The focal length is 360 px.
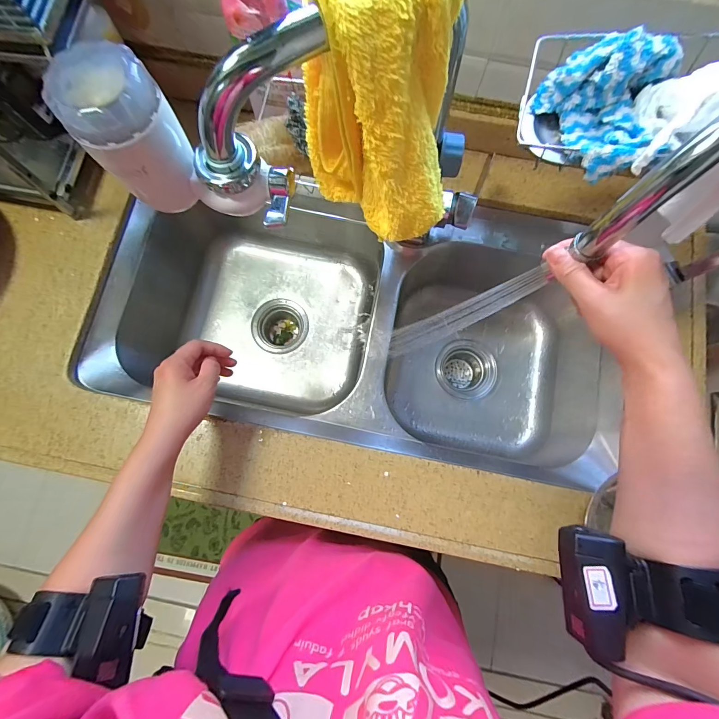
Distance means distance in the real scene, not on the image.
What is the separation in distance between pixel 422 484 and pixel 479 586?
0.939 meters

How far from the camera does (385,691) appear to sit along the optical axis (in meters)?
0.199

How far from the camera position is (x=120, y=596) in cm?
24.8

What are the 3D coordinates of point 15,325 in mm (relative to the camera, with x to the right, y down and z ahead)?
(-449, -45, 469)

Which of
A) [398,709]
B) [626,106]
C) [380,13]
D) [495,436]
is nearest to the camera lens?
[398,709]

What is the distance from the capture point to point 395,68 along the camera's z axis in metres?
0.227

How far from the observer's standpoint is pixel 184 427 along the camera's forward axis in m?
0.345

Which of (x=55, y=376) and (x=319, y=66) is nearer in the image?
(x=319, y=66)

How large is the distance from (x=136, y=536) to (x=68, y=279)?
0.370 meters

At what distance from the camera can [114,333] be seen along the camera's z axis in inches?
19.90

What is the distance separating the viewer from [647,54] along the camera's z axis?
0.277 meters

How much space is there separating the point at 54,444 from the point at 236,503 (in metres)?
0.240

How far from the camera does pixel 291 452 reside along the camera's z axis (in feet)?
1.447

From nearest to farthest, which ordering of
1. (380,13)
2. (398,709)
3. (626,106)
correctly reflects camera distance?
(398,709) → (380,13) → (626,106)

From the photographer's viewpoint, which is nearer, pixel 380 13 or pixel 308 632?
pixel 380 13

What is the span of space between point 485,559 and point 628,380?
27.2cm

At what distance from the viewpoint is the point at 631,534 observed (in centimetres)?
24.1

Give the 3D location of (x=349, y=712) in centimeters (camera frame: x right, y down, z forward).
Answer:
(-0.6, 20.3, 20.6)

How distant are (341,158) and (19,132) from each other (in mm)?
480

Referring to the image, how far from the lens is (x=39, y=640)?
0.243m

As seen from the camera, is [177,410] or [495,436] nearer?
[177,410]

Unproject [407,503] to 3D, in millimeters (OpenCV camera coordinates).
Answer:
(58, 172, 431)

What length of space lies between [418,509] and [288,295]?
456 millimetres
